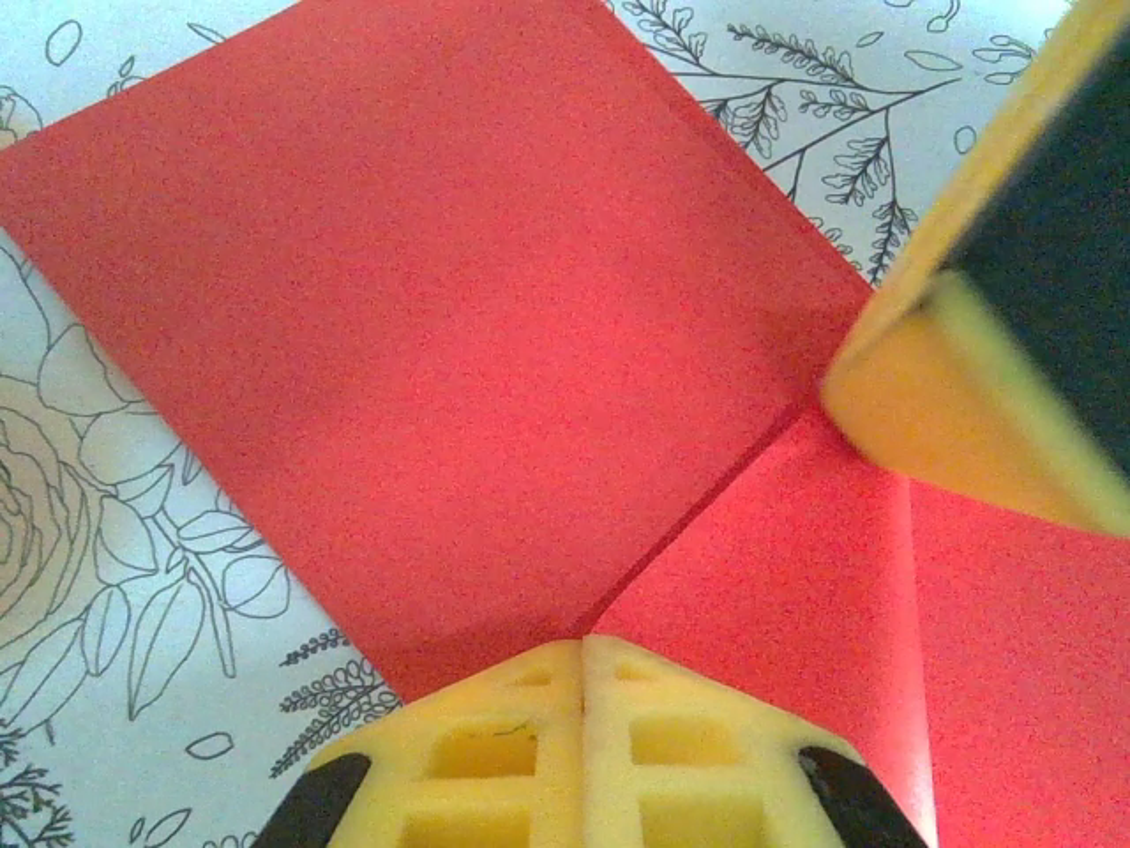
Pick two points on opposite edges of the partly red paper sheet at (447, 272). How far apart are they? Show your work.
True size: about 10.5 cm
Edges: (246, 34), (667, 532)
Apparent size = sqrt((667 - 246)^2 + (532 - 34)^2) = 652 px
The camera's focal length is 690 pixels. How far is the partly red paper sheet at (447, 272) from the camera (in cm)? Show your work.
Depth = focal length * true size / apparent size = 690 * 10.5 / 652 = 11.1 cm
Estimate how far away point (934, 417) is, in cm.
8.1
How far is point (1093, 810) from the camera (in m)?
0.099
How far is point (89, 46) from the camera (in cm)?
10.8
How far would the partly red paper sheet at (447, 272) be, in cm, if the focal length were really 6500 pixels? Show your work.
Depth = focal length * true size / apparent size = 6500 * 10.5 / 652 = 104.7 cm
